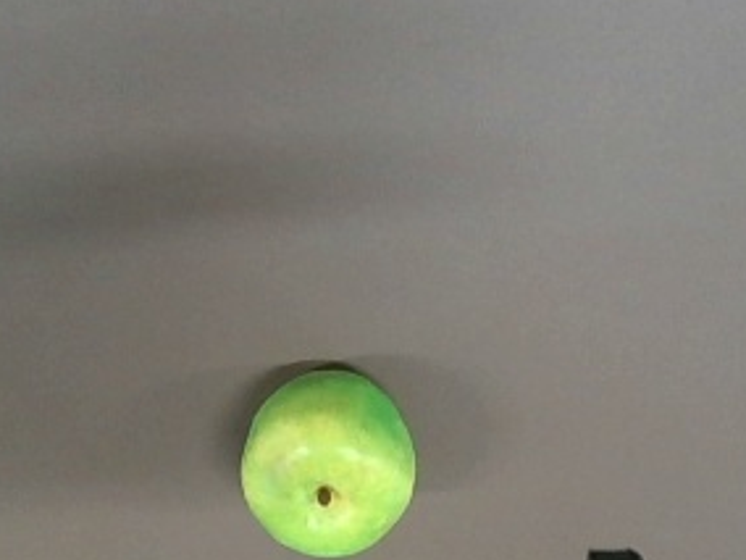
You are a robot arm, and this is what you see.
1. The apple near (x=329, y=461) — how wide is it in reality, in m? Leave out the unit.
0.08
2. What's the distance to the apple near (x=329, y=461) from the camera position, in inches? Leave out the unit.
18
